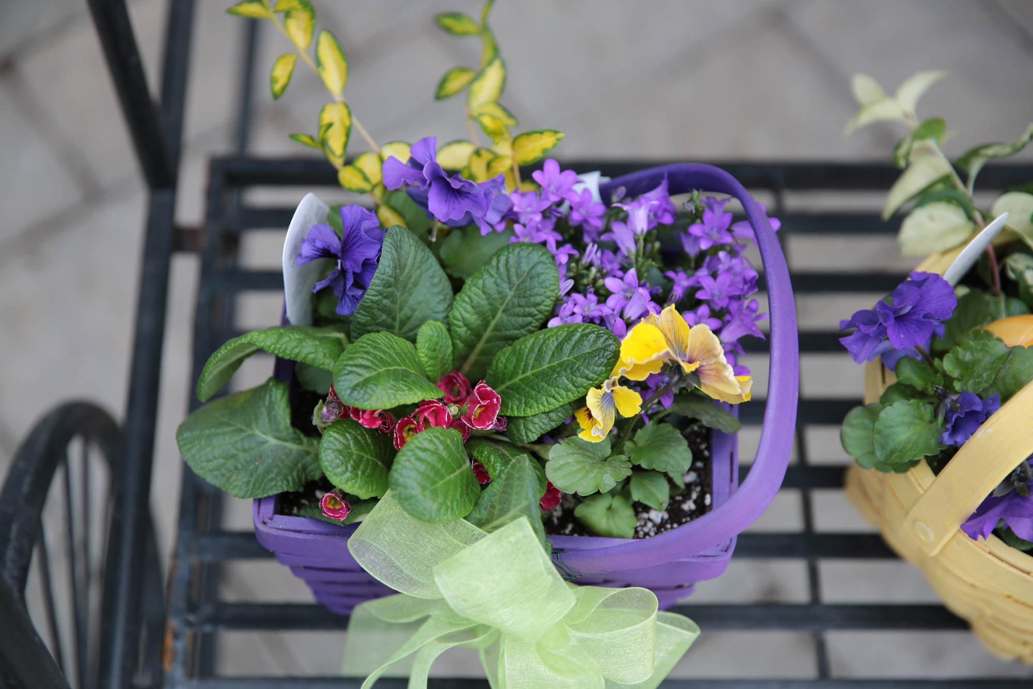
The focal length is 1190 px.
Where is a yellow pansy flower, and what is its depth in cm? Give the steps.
Position in the image: (683, 352)
Edge pixels: (628, 332), (751, 384)
Size in pixels = sqrt((751 - 628)^2 + (384 - 332)^2) = 134 px
Physical size ≈ 6.3 cm
Depth = focal length * physical size / size in pixels = 1190 * 6.3 / 134 = 55.9 cm
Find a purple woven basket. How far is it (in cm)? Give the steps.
Position in the image: (592, 552)
Edge pixels: (335, 610), (798, 362)
Size in pixels = sqrt((798 - 335)^2 + (610 - 362)^2) = 525 px
Physical size ≈ 26.3 cm
Depth = focal length * physical size / size in pixels = 1190 * 26.3 / 525 = 59.6 cm
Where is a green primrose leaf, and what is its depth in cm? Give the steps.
Position in the image: (275, 345)
Edge pixels: (200, 371), (343, 334)
Size in pixels = sqrt((343 - 200)^2 + (371 - 334)^2) = 148 px
Physical size ≈ 7.3 cm
Depth = focal length * physical size / size in pixels = 1190 * 7.3 / 148 = 58.7 cm
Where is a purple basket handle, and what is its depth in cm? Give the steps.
Position in the image: (777, 392)
Edge pixels: (702, 550), (742, 187)
Size in pixels = sqrt((742 - 702)^2 + (550 - 187)^2) = 365 px
Physical size ≈ 17.2 cm
Depth = focal length * physical size / size in pixels = 1190 * 17.2 / 365 = 56.1 cm
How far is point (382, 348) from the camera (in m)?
0.575
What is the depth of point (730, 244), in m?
0.643
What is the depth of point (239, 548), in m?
0.731
